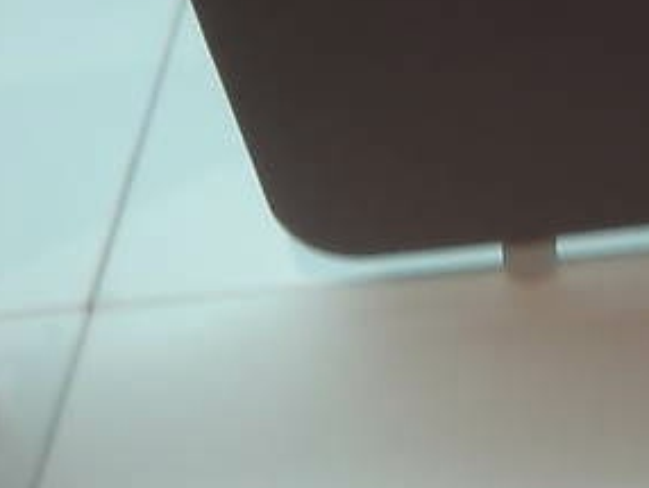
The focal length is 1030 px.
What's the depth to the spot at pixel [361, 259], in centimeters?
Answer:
Approximately 43.6 cm.
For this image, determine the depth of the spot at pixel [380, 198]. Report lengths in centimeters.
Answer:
Roughly 41.2 cm from the viewpoint.
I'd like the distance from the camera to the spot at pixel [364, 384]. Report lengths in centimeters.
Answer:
Approximately 41.7 cm.
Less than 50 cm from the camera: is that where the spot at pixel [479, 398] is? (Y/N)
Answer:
Y.
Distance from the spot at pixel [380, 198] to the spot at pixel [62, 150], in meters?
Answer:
About 0.239 m apart.
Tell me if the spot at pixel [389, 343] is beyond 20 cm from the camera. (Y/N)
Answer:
Y.
